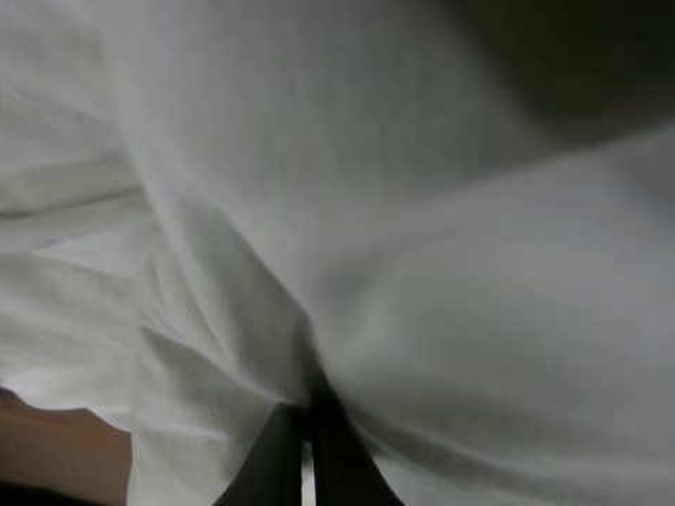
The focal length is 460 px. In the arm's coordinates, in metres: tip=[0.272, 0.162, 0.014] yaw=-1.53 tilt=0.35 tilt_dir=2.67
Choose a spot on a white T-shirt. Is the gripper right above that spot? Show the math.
White T-shirt: at (460, 239)
Going straight down, the gripper lands at: (323, 381)
Gap right in the image: about 0.022 m
Gap up in the image: about 0.036 m
Image right, in the arm's axes = (cos(yaw), sin(yaw)) = (cos(-1.53), sin(-1.53)) = (0.041, -0.999)
Image up, in the arm's axes = (-sin(yaw), cos(yaw)) = (0.999, 0.041)
Move = gap right * image right + gap up * image up = 0.022 * (0.041, -0.999) + 0.036 * (0.999, 0.041) = (0.037, -0.021) m
New position = tip + move = (0.272, 0.162) + (0.037, -0.021) = (0.309, 0.141) m
Distance to move = sqrt(0.037^2 + (-0.021)^2) = 0.043 m
Lined up (within 0.02 m)? 0.043 >= 0.02, so no
